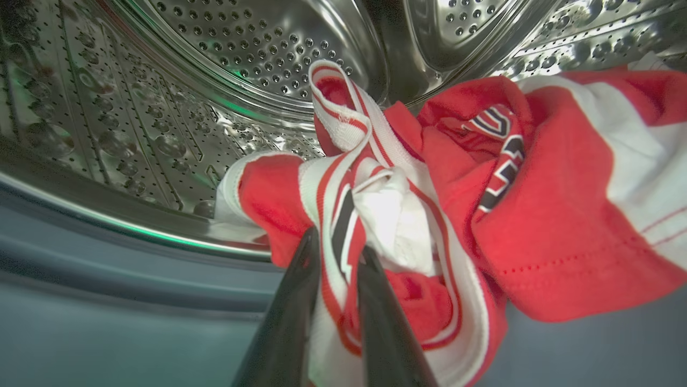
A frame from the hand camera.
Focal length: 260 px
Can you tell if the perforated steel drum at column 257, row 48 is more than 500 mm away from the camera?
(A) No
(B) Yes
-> (A) No
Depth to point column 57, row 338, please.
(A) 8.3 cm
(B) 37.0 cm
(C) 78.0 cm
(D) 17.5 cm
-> (A) 8.3 cm
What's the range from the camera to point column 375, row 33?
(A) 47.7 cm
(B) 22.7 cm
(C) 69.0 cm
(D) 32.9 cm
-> (D) 32.9 cm
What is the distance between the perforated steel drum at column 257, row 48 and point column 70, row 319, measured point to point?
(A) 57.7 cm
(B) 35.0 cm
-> (B) 35.0 cm
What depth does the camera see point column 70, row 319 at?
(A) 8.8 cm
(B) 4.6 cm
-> (A) 8.8 cm
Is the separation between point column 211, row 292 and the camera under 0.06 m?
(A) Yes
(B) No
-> (B) No
